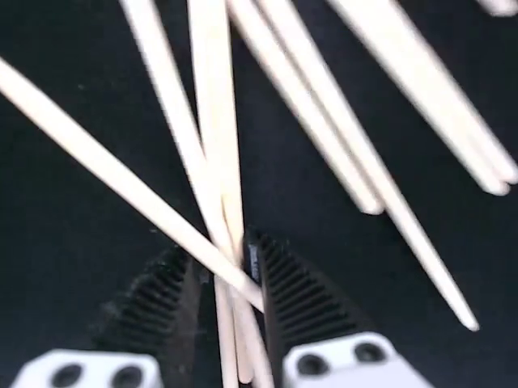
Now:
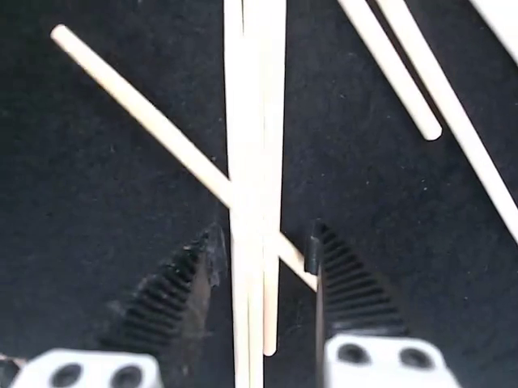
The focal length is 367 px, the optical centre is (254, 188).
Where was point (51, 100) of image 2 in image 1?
out of view
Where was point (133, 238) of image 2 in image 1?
[68, 297]
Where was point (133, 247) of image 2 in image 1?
[69, 306]
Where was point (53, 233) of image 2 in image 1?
out of view
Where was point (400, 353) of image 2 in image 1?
on the gripper
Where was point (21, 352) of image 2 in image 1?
out of view
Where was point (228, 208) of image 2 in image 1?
hidden
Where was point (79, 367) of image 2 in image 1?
on the gripper
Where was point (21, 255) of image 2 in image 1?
out of view
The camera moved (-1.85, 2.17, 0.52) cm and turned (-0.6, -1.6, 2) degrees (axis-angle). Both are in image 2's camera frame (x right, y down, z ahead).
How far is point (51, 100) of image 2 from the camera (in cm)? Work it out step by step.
Same point in image 1: out of view, so can't triangulate
Estimated depth ~ 10.7 cm
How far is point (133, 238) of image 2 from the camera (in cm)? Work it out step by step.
Same point in image 1: (68, 297)
Lens distortion: small
Without the rotation = (68, 297) rotated by (0.6, 1.6, -2) degrees = (85, 298)
Parallax in y = 298 - 238 = 60 px
Pixels from centre = 298 - 188 = 110 px
Depth = (focal length * move down - pixels from centre * move ahead) / parallax = (367 * 2.17 - 110 * 0.52) / 60 = (796.39 - 57.2) / 60 = 739.19 / 60 = 12.3 cm
